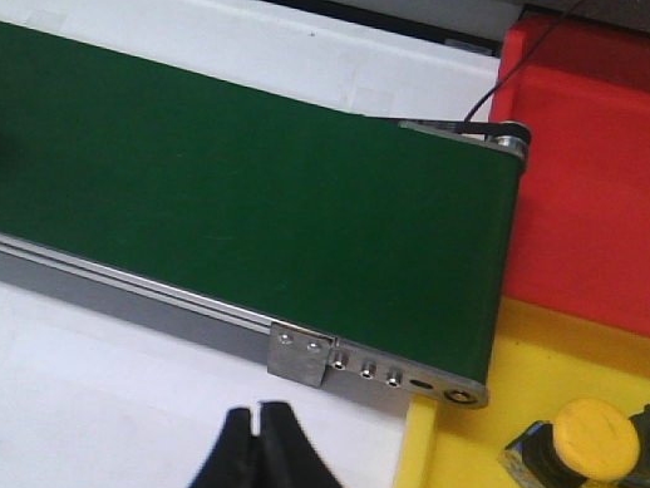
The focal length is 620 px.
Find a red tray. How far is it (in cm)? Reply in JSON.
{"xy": [585, 242], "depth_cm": 42.6}
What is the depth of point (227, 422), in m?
0.10
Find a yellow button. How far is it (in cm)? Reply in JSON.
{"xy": [596, 440], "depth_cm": 28.6}
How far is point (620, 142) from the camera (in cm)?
46.9
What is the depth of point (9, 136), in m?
0.37
